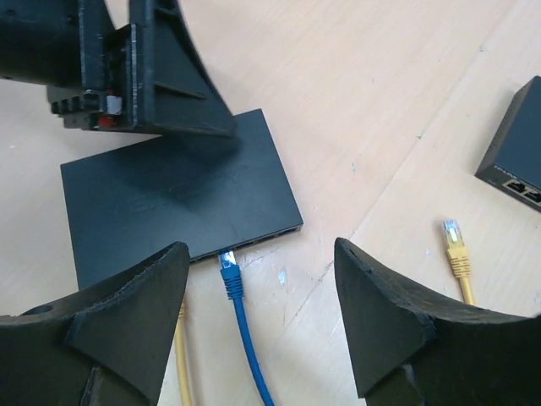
Prompt: In a straight line, how far is the yellow plug near [457, 251] from the fingertips? Answer in a sentence.
Response: The gap between the jaw tips and the yellow plug near [457, 251] is about 7.0 inches.

